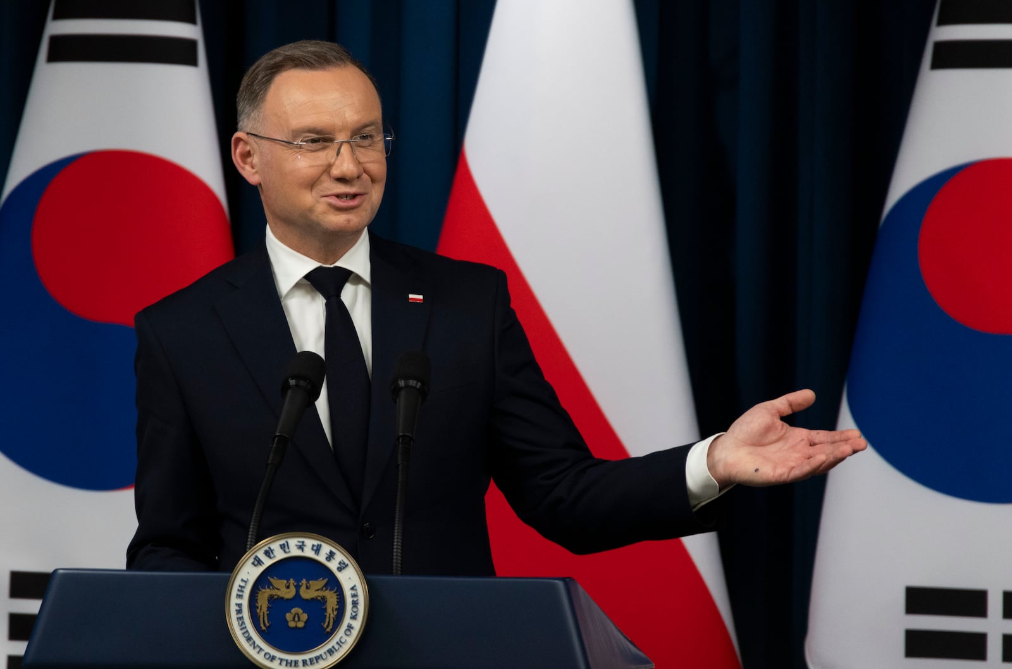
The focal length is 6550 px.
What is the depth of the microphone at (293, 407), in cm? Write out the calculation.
Opposite edges: (318, 354), (246, 550)
Real span across the line of sight ≈ 23.6 cm
Span in the image = √((318 - 246)² + (550 - 354)²) = 209 px
Distance from the camera = focal length · real span / span in the image = 6550 · 23.6 / 209 = 739.6 cm
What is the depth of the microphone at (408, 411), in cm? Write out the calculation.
Opposite edges: (425, 355), (392, 574)
Real span across the line of sight ≈ 25.1 cm
Span in the image = √((425 - 392)² + (574 - 355)²) = 221 px
Distance from the camera = focal length · real span / span in the image = 6550 · 25.1 / 221 = 743.9 cm
